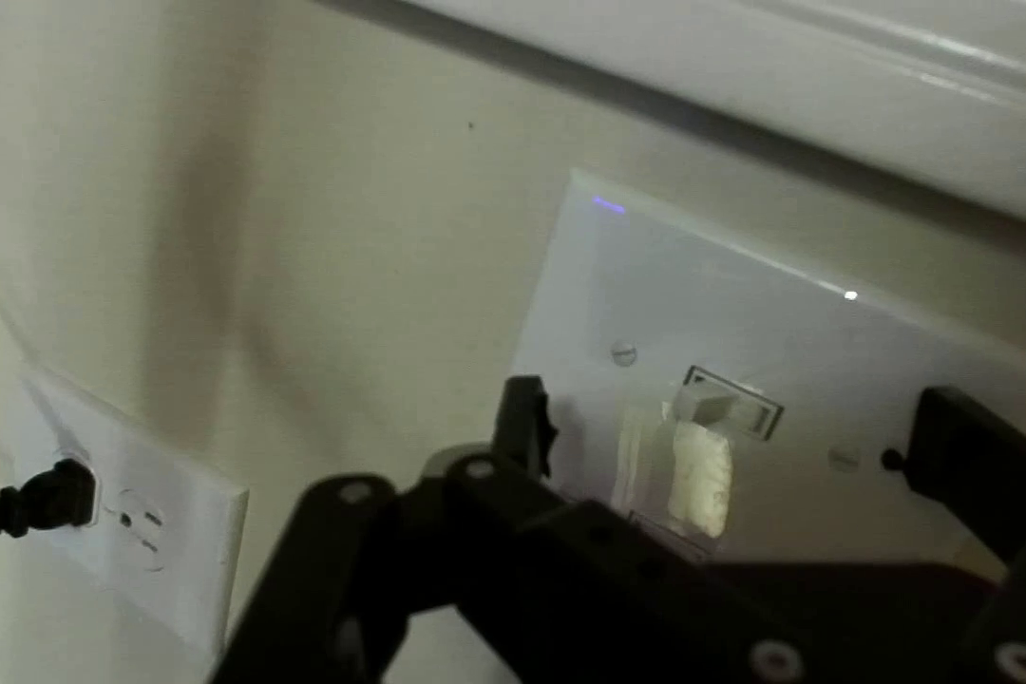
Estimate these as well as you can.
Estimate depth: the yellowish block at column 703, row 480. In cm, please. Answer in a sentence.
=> The photo places the yellowish block at column 703, row 480 at a depth of 18.3 cm.
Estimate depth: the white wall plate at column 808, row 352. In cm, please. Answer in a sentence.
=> The photo places the white wall plate at column 808, row 352 at a depth of 16.6 cm.
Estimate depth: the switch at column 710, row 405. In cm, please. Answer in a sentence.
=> The photo places the switch at column 710, row 405 at a depth of 17.8 cm.
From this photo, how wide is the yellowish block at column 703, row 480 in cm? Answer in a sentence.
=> In reality, the yellowish block at column 703, row 480 is 1.6 cm wide.
